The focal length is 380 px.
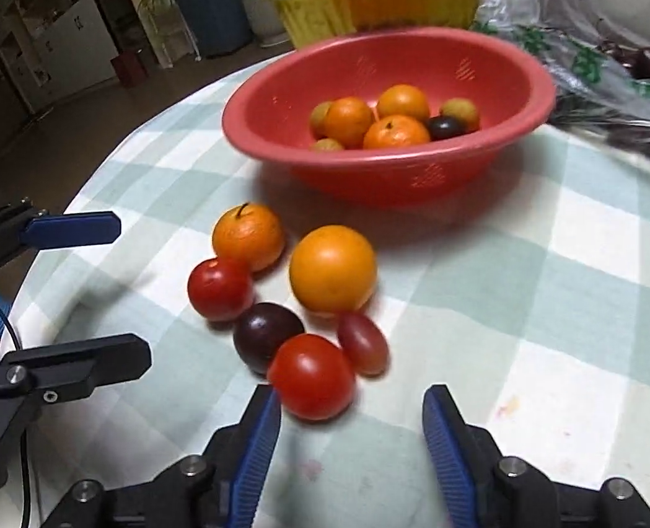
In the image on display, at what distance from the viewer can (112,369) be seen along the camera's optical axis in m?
0.114

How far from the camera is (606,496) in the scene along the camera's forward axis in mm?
54

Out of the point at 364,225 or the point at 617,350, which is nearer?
the point at 617,350

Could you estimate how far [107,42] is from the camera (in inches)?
99.78

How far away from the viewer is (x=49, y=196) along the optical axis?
1685mm

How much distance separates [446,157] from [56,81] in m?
4.827

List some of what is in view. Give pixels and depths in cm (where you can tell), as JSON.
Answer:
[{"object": "checked tabletop", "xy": [596, 333], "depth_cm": 13.1}, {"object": "red bowl", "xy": [286, 141]}]

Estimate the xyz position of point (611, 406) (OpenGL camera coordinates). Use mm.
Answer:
(112, -54, -110)

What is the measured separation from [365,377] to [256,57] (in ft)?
7.550

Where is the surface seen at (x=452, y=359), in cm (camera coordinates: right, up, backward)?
(5.1, -3.8, -14.3)

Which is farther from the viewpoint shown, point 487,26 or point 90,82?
point 90,82

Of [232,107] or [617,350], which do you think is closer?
[617,350]

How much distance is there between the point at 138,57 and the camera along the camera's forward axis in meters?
2.446

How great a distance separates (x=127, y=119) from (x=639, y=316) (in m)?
2.484

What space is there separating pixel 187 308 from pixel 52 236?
8.9 centimetres

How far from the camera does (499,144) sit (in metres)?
0.140

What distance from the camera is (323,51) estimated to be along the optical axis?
26.2 centimetres

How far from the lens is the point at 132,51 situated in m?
2.388
